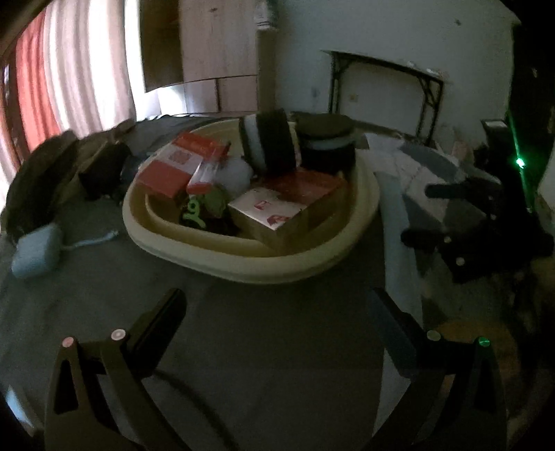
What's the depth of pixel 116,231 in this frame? 0.189 metres.
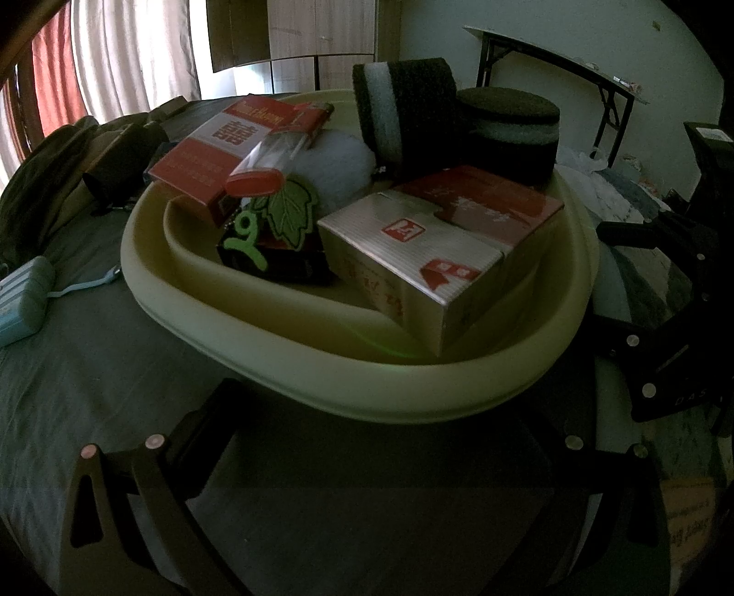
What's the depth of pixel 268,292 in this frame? 0.085 metres.
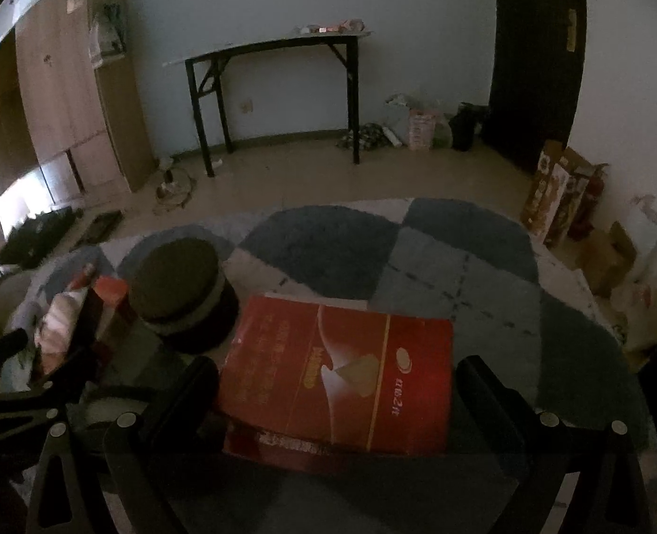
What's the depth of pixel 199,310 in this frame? 0.164 metres.
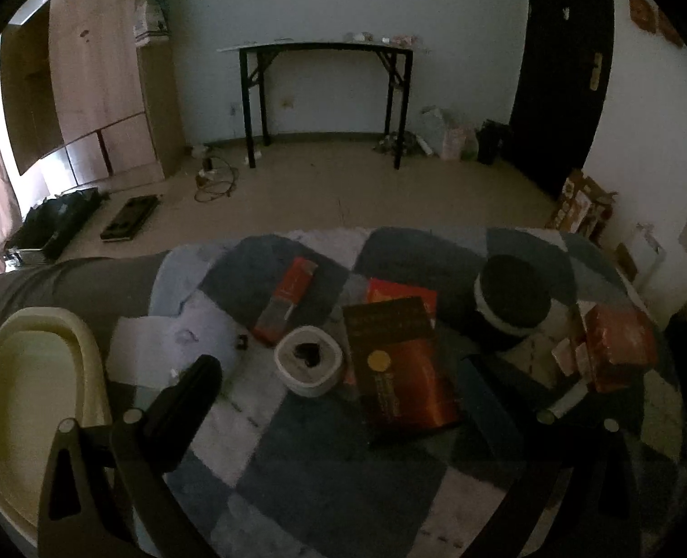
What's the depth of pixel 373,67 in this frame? 1.423 metres.
